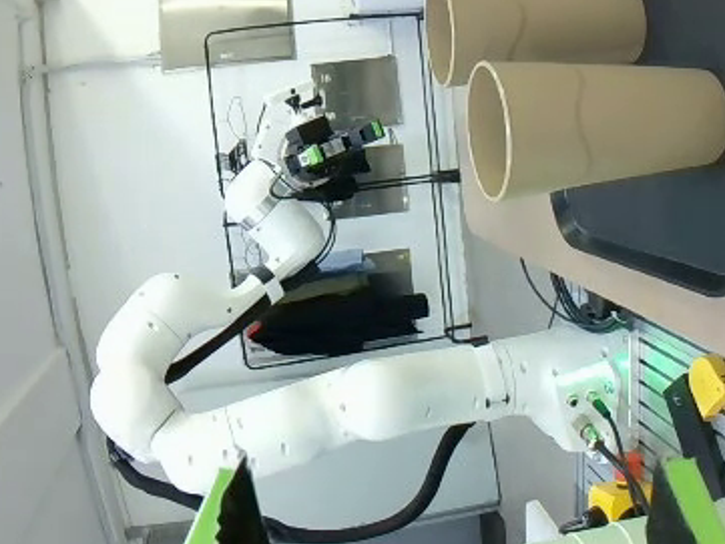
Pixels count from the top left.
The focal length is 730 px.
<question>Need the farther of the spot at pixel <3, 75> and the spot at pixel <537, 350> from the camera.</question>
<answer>spot at pixel <3, 75></answer>
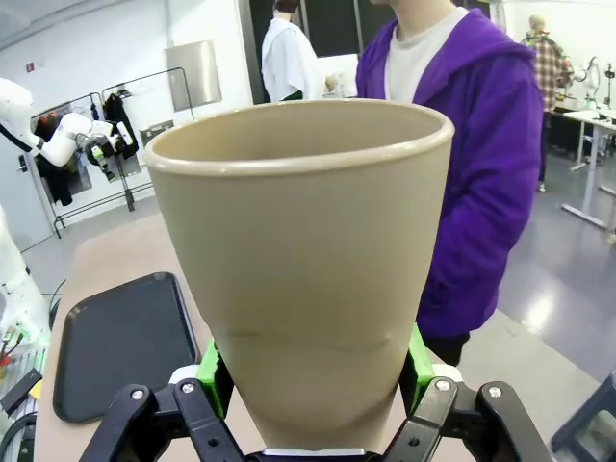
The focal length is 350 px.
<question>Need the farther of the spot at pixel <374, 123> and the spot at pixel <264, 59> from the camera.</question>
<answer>spot at pixel <264, 59></answer>
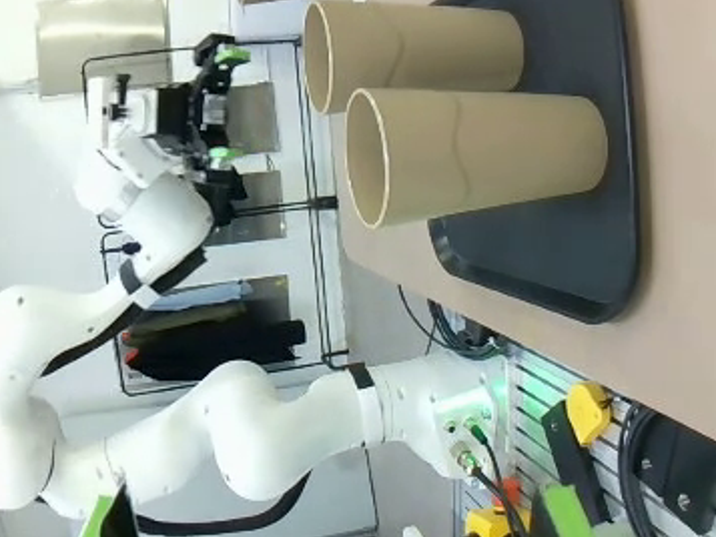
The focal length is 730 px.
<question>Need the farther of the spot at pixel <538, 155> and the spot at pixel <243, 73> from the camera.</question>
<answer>spot at pixel <243, 73></answer>
